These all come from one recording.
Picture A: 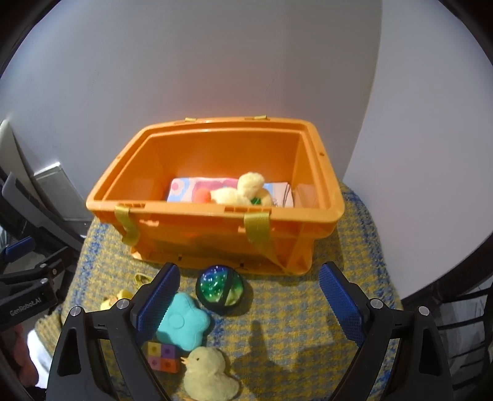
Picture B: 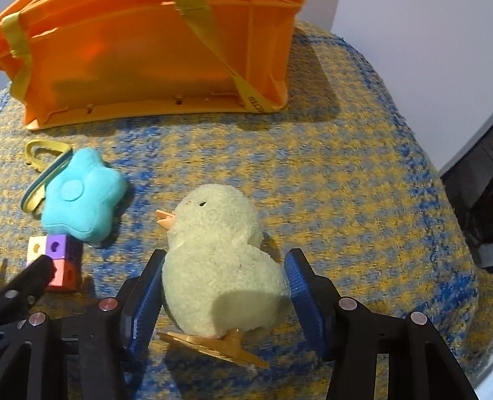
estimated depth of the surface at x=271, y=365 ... 5.4 inches
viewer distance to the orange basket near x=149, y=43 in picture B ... 5.9 inches
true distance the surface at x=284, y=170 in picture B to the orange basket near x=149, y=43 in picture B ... 5.6 inches
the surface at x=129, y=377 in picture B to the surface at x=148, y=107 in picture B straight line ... 8.8 inches
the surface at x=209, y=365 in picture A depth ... 6.5 inches
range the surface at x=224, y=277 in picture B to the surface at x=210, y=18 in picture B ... 5.9 inches
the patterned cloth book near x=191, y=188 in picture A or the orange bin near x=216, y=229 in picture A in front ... The orange bin
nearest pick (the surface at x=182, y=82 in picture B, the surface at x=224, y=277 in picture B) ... The surface at x=224, y=277 in picture B
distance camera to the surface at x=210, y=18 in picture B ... 5.1 inches
